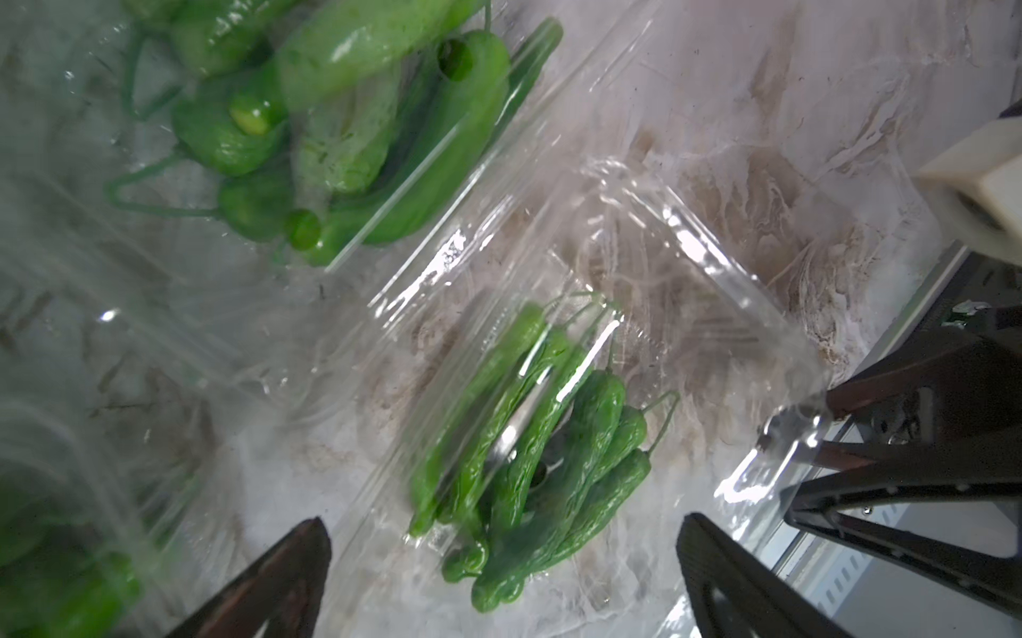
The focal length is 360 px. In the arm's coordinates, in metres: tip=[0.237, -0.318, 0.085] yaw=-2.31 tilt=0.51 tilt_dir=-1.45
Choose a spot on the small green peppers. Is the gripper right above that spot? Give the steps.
Small green peppers: pixel (531, 442)
Going straight down, the gripper lands at: (455, 441)
Error right in the picture ≈ 0.029 m
Error up in the picture ≈ 0.001 m
Picture right, in the arm's axes = (cos(yaw), sin(yaw)) = (cos(-2.31), sin(-2.31)) = (-0.674, -0.739)
Picture up, in the arm's axes = (-sin(yaw), cos(yaw)) = (0.739, -0.674)
Move = error right × picture right + error up × picture up = 0.029 × (-0.674, -0.739) + 0.001 × (0.739, -0.674) = (-0.019, -0.022) m
Goal = tip + move = (0.237, -0.318) + (-0.019, -0.022) = (0.218, -0.340) m
Length of the move = √((-0.019)² + (-0.022)²) = 0.029 m
Lined up (within 0.02 m)? 0.029 ≥ 0.02, so no
